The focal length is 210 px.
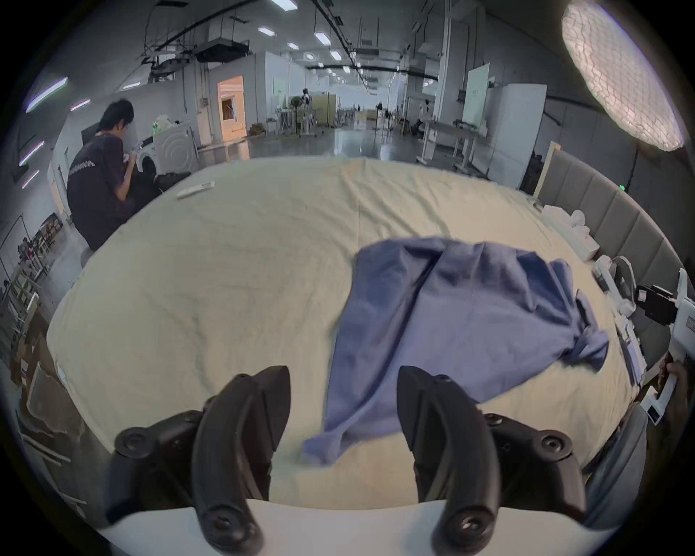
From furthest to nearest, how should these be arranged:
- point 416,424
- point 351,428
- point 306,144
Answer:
point 306,144
point 351,428
point 416,424

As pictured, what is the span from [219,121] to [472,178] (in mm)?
7877

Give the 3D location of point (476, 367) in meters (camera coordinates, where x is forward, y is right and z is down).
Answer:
(0.210, 0.161, 0.111)

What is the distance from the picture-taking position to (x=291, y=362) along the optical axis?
0.21 metres

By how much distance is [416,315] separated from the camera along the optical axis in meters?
0.26

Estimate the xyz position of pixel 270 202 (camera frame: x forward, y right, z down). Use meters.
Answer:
(0.483, -0.200, -0.198)

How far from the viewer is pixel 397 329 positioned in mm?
249

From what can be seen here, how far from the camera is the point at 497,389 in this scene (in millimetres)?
186

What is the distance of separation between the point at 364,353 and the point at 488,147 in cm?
423.7

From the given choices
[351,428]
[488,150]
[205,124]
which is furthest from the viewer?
[205,124]

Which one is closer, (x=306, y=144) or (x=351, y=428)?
(x=351, y=428)

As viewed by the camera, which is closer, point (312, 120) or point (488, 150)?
point (488, 150)

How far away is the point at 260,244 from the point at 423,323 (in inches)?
11.94

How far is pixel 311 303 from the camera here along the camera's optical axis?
27.0 centimetres

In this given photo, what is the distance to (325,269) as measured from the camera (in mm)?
315

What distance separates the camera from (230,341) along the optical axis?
221mm

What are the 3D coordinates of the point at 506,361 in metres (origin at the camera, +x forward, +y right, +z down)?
(0.213, 0.219, 0.113)

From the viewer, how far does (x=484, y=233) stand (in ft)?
1.44

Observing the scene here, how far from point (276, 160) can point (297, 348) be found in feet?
3.01

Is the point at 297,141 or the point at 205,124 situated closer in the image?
the point at 297,141

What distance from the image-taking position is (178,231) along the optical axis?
397 millimetres

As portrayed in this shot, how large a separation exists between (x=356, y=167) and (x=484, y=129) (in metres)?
3.55

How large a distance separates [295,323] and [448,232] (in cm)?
37.3
